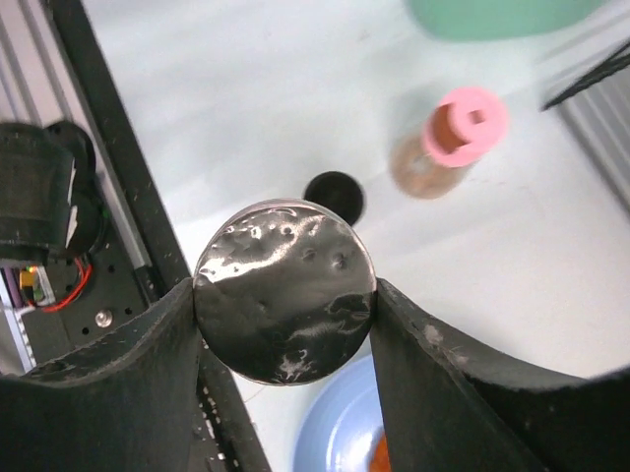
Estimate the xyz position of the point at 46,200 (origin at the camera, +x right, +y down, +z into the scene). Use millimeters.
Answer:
(-163, -22, 246)

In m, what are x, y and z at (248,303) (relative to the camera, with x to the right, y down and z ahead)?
(-0.021, 0.021, 0.130)

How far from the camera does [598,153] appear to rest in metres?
0.401

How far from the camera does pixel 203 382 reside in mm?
355

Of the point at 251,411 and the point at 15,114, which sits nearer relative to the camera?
the point at 251,411

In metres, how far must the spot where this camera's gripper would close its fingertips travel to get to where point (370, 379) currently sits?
0.235

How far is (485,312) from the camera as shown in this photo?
37.5 centimetres

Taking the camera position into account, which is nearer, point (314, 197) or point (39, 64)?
point (314, 197)

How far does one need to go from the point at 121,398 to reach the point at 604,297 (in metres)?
0.425

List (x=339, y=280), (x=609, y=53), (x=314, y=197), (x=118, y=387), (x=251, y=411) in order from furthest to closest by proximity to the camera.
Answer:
(x=609, y=53)
(x=251, y=411)
(x=314, y=197)
(x=339, y=280)
(x=118, y=387)

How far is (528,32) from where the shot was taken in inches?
15.90

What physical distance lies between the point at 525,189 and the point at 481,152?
0.133 metres

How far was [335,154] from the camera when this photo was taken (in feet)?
1.283

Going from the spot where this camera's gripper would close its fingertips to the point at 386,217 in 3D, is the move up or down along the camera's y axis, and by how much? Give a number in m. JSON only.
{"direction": "up", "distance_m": 0.034}

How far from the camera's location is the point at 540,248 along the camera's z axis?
38.6 cm

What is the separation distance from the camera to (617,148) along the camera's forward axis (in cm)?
40.3

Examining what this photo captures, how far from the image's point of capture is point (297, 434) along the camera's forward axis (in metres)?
0.331

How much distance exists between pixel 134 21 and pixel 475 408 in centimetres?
46.1

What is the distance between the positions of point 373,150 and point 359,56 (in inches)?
3.75

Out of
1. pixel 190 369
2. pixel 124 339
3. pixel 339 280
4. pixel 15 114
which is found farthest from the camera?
pixel 15 114

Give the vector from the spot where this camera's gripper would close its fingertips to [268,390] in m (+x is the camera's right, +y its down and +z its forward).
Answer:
(-0.030, 0.114, 0.208)

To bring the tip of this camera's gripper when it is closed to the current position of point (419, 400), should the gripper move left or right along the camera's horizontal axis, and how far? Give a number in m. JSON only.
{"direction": "right", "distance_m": 0.031}

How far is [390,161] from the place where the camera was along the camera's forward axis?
392mm

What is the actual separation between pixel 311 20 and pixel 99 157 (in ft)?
0.790

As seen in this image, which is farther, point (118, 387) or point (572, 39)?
point (572, 39)

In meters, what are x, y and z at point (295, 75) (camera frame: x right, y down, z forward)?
(-0.019, -0.153, 0.402)

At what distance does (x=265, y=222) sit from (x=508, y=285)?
310mm
